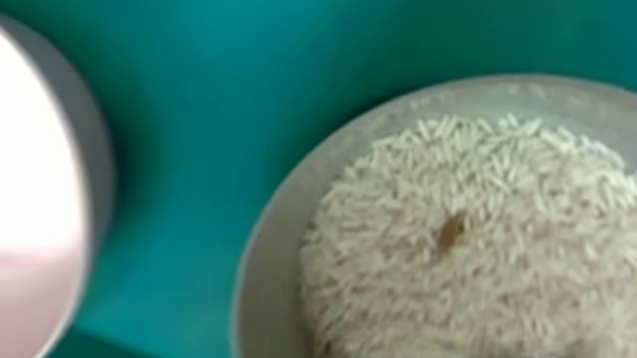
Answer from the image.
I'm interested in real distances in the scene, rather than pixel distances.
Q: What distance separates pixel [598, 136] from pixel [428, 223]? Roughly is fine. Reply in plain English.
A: Taking depth into account, pixel [598, 136] and pixel [428, 223] are 5cm apart.
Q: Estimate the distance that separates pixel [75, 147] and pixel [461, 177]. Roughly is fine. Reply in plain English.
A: A string stretched from pixel [75, 147] to pixel [461, 177] would measure 10cm.
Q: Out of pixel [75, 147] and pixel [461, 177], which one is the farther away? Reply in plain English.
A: For pixel [75, 147] versus pixel [461, 177], the deeper object is pixel [461, 177].
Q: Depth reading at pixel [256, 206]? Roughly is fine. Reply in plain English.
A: The z-distance from the camera to pixel [256, 206] is 21cm.
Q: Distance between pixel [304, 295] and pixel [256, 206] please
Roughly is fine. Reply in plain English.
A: The direct distance between pixel [304, 295] and pixel [256, 206] works out to 3cm.
